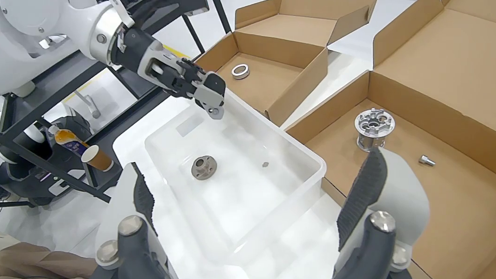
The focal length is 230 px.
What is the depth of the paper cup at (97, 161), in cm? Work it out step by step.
Real span ≈ 11.4 cm
Opposite edges: (86, 150), (107, 170)
Span in the image = √((107 − 86)² + (170 − 150)²) = 29 px
Depth = focal length × real span / span in the image = 230 × 11.4 / 29 = 90.4 cm
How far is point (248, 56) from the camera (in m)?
0.677
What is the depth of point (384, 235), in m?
0.070
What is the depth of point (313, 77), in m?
0.488
